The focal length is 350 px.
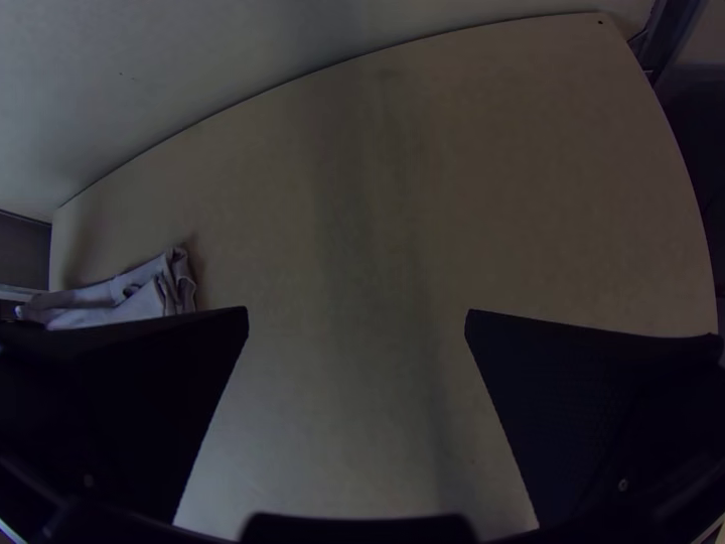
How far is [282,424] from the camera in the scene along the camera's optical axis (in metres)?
0.358

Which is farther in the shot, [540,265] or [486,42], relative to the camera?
[486,42]

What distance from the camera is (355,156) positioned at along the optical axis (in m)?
0.355

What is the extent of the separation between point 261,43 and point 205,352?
39.6 centimetres

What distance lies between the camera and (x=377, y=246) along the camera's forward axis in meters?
0.339

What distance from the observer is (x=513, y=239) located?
0.298 m

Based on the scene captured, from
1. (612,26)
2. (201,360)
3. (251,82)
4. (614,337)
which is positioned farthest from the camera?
(251,82)

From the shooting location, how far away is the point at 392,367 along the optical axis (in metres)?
0.326

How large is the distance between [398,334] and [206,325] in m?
0.259

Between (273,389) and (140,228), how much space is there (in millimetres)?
335

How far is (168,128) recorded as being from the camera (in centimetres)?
46.7

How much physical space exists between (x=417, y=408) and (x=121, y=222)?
0.540 meters

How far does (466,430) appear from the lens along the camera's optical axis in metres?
0.298

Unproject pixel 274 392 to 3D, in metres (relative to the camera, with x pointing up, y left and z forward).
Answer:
(-0.137, 0.097, 0.364)

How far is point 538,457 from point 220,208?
427 millimetres

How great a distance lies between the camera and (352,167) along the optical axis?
35.5cm

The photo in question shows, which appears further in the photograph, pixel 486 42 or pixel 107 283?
pixel 107 283

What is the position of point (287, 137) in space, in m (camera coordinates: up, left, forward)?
(0.160, 0.090, 0.386)

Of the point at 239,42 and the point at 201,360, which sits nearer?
the point at 201,360

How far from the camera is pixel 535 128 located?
294 mm

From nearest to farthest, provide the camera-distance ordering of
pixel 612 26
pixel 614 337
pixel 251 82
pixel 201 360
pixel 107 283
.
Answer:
pixel 614 337, pixel 201 360, pixel 612 26, pixel 251 82, pixel 107 283

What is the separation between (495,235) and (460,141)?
0.101 metres

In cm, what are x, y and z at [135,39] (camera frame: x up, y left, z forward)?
(26.7, 27.4, 27.5)
